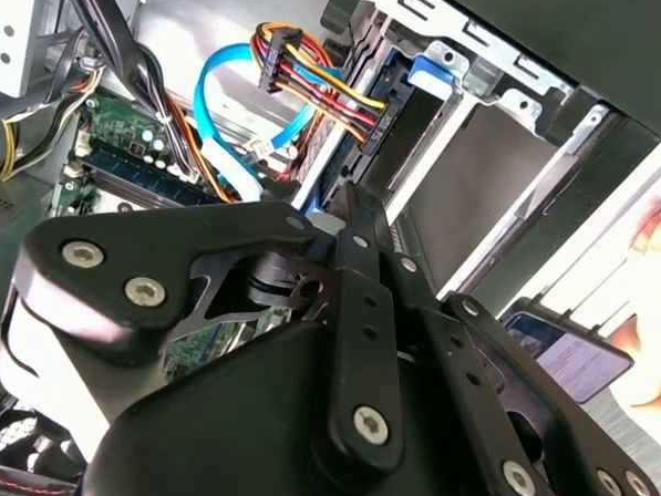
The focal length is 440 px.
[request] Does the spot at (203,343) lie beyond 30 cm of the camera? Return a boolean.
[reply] True
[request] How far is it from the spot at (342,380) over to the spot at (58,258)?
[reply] 4.9 cm.
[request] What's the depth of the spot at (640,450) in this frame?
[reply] 188.0 cm.
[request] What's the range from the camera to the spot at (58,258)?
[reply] 6.8 cm.
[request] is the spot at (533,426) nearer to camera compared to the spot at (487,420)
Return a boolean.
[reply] False
